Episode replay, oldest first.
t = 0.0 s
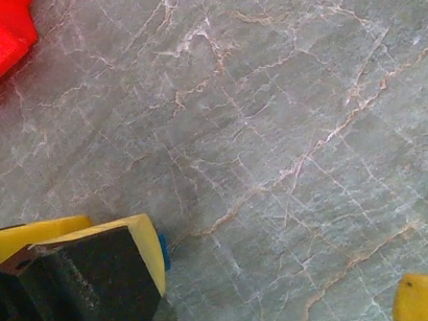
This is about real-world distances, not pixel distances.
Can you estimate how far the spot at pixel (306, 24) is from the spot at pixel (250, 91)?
About 41 millimetres.
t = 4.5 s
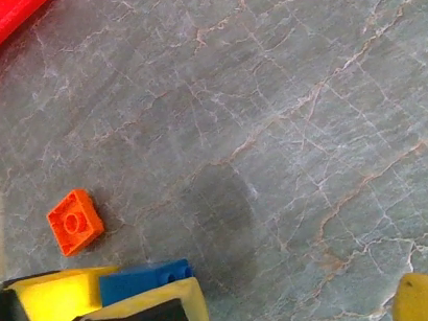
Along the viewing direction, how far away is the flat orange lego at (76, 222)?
About 262 millimetres.
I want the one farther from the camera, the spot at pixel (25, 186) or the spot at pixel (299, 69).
The spot at pixel (25, 186).
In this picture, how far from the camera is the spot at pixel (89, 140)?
About 268 millimetres.
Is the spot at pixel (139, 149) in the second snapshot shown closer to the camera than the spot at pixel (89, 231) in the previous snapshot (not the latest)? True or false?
False.
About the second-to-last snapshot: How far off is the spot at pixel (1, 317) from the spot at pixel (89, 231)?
About 43 millimetres.
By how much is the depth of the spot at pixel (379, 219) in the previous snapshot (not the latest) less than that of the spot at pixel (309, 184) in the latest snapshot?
26 millimetres.
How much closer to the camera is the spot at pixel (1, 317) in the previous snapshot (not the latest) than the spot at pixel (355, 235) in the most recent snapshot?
46 millimetres.
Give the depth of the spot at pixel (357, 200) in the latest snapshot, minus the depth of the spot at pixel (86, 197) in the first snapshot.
-61 millimetres.
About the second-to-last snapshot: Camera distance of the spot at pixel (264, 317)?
About 195 millimetres.
